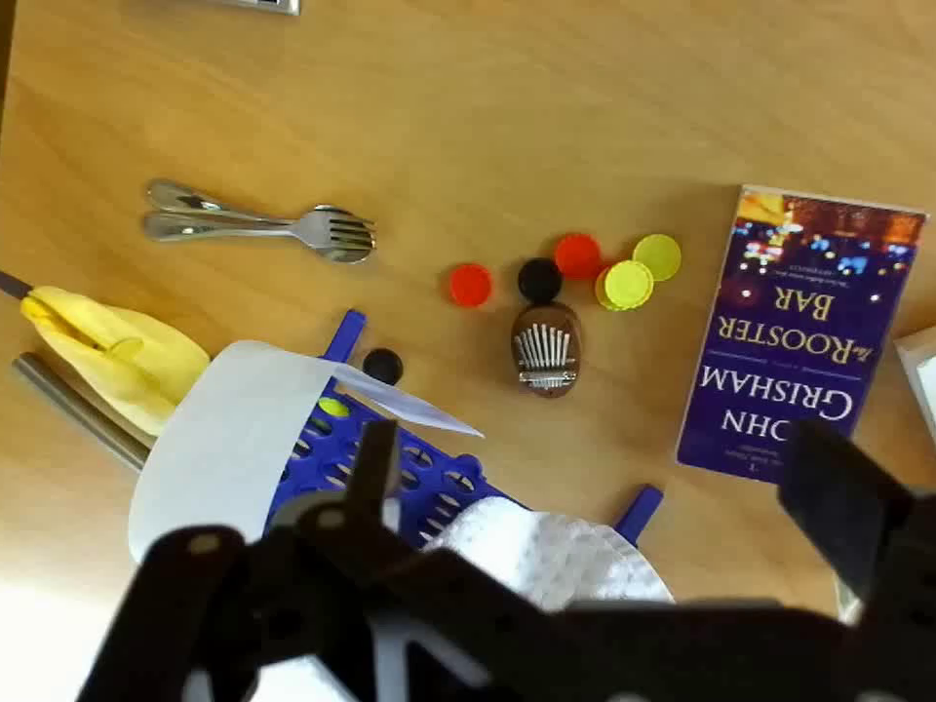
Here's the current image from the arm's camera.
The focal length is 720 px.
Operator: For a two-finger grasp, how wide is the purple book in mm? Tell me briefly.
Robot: Maybe 105 millimeters.
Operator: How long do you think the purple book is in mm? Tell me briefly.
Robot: 189 millimeters, roughly.
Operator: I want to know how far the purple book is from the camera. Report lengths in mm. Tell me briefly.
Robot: Roughly 452 millimeters from the viewpoint.
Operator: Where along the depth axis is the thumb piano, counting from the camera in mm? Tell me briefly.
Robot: Close to 497 millimeters.
